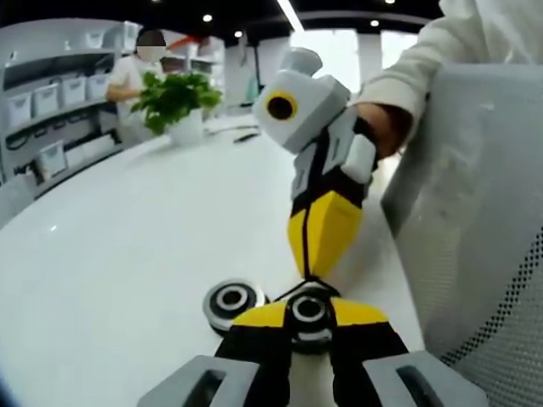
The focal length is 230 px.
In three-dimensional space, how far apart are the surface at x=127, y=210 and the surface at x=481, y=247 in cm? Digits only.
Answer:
45.2
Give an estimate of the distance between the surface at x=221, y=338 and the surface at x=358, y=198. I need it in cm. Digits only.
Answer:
12.7
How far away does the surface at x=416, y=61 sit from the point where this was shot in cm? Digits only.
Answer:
19.7
